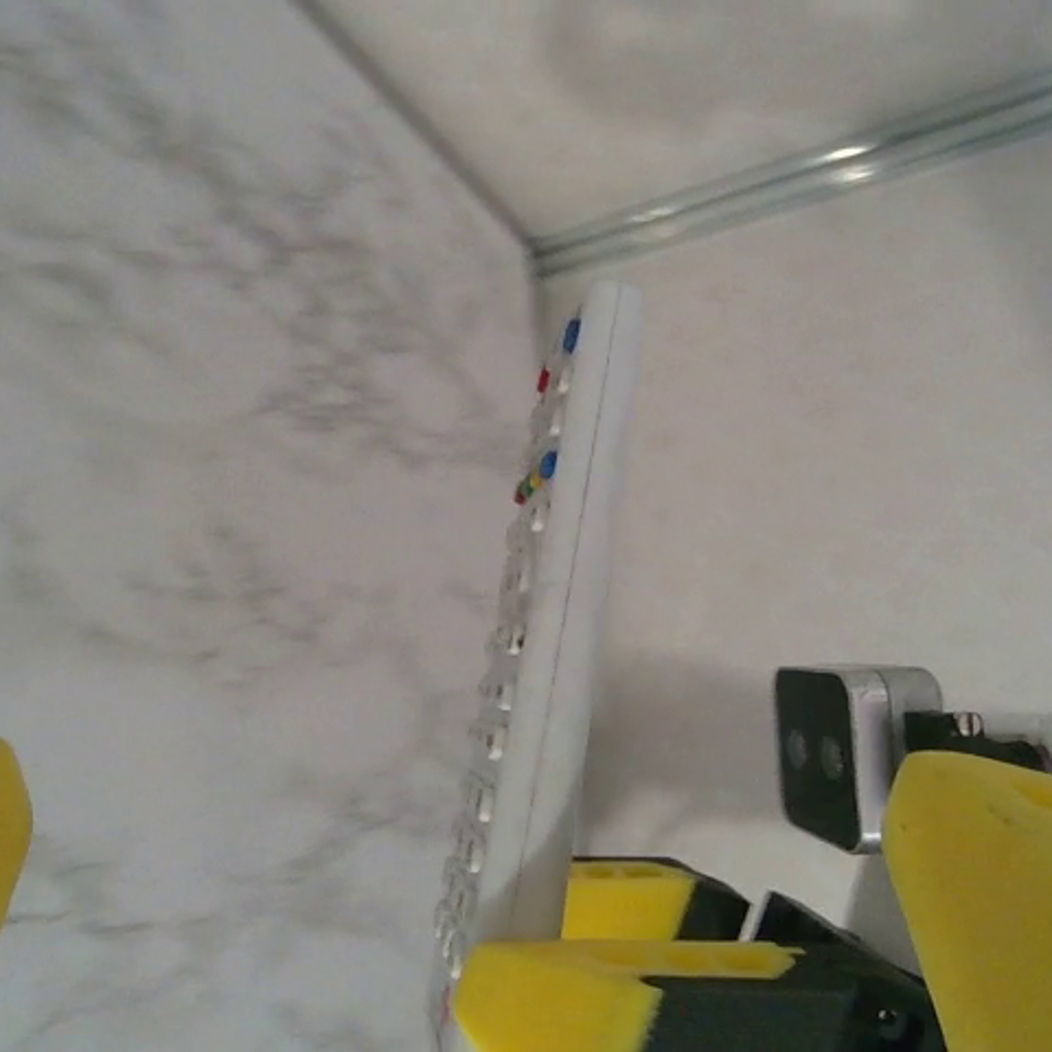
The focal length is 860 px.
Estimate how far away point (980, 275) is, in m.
0.69
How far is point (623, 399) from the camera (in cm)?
19.3
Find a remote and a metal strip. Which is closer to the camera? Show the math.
Remote: pixel (555, 592), depth ~ 18.4 cm
Metal strip: pixel (847, 158), depth ~ 74.0 cm
Compare the depths: 18.4 < 74.0
Closer: remote
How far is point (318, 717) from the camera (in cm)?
43.4
